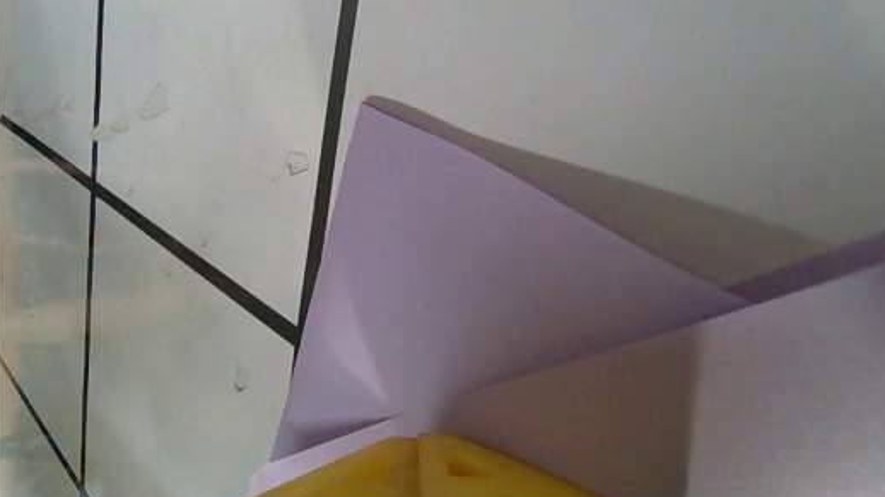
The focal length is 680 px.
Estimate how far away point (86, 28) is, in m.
0.181
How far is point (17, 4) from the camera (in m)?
0.222
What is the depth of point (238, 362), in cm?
13.6
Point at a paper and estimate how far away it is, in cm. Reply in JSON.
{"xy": [462, 284], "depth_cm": 9.0}
